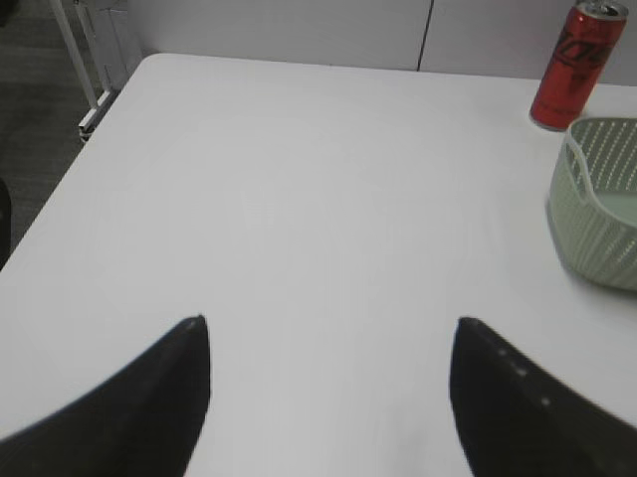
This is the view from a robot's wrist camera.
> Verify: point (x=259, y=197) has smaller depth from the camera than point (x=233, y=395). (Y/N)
N
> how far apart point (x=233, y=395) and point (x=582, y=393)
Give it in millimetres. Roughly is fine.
259
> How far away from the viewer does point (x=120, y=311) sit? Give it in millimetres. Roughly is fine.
411
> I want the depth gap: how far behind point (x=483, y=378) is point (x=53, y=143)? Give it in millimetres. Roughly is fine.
1583
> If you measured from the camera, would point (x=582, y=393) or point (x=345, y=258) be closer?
point (x=582, y=393)
